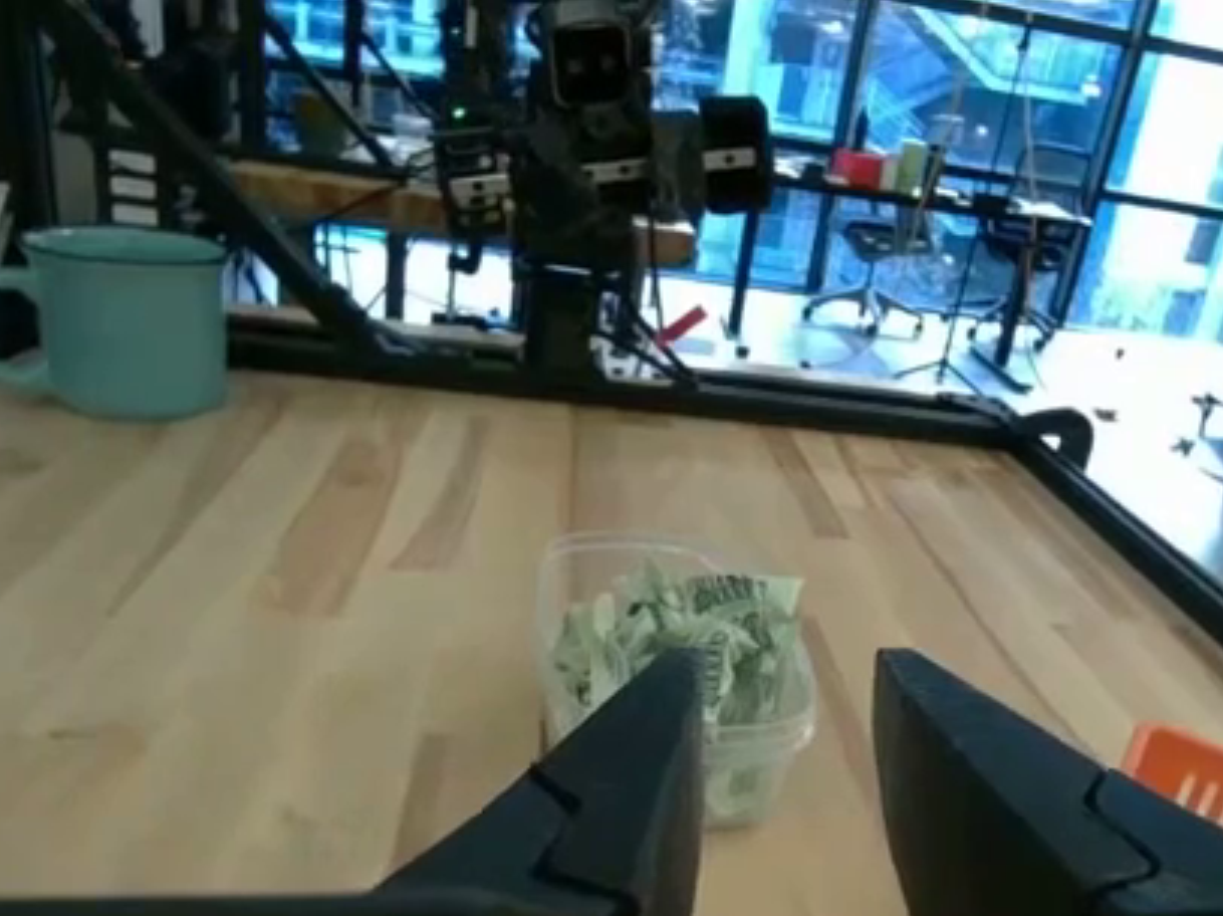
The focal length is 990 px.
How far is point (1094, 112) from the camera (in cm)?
431.7
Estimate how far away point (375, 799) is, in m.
0.322
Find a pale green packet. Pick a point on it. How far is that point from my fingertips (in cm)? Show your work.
Where the fingertips would meet: pixel (812, 700), depth ≈ 10.9 cm
Pale green packet: pixel (712, 613), depth ≈ 37.7 cm
Ahead = object depth - fingertip depth = 37.7 - 10.9 = 26.8 cm
Right of the fingertips ≈ -1.2 cm
Down from the fingertips ≈ 1.2 cm
Distance = √(ahead² + right² + down²) = √(26.8² + (-1.2)² + 1.2²) = 26.9 cm
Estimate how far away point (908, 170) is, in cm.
376.3
